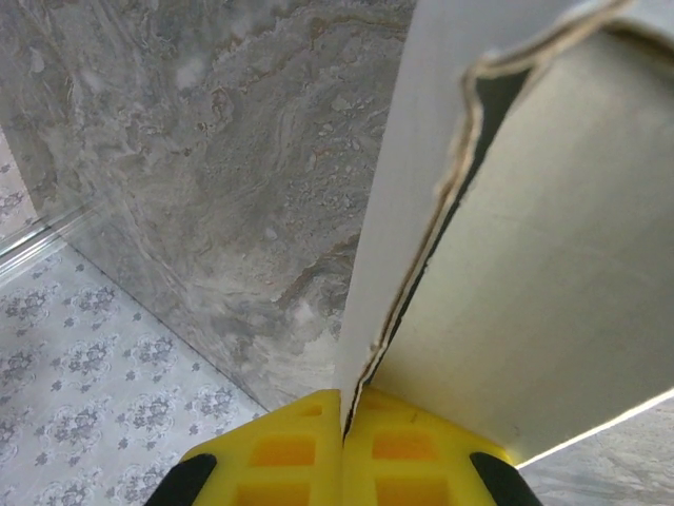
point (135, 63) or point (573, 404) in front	point (573, 404)
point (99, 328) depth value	58.8 cm
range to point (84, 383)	54.8 cm
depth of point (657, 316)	5.6 cm
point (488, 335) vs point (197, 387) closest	point (488, 335)
